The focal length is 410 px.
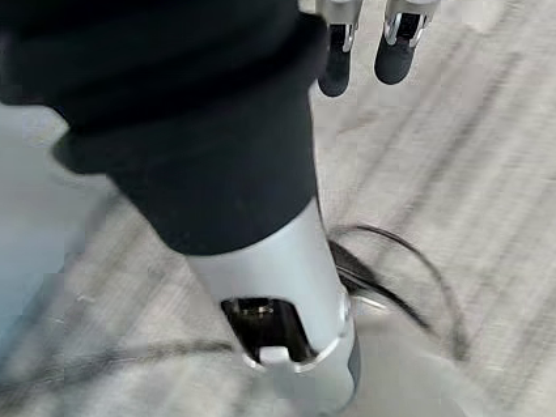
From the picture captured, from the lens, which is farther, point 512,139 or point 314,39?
point 512,139

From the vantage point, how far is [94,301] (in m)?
0.572

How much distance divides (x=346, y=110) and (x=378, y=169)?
0.088m

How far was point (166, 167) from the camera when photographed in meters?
0.072

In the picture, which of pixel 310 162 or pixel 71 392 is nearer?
pixel 310 162

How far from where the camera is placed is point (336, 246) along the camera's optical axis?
0.520 metres

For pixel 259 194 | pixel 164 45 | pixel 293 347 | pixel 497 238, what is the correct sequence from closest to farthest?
1. pixel 164 45
2. pixel 259 194
3. pixel 293 347
4. pixel 497 238

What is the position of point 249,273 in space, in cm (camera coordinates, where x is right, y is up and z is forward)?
(-0.6, -1.5, 9.4)

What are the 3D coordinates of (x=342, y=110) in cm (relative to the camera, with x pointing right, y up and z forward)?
(8.3, 12.8, 52.8)

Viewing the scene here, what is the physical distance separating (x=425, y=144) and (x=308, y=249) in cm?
45.9

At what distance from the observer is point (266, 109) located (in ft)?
0.225

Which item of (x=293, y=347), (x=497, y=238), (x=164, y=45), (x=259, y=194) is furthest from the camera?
(x=497, y=238)

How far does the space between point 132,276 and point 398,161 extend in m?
0.378

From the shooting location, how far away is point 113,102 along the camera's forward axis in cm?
6.6

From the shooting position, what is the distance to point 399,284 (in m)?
0.503

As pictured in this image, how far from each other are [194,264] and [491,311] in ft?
1.595

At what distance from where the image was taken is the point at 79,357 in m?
0.572

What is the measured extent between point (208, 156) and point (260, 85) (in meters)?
0.015

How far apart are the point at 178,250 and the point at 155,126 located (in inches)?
1.43

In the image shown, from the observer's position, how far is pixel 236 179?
0.077 m

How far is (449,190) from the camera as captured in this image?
1.641 feet

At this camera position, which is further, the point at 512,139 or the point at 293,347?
the point at 512,139

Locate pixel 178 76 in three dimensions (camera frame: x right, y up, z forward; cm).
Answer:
(-1.5, 2.0, 6.3)
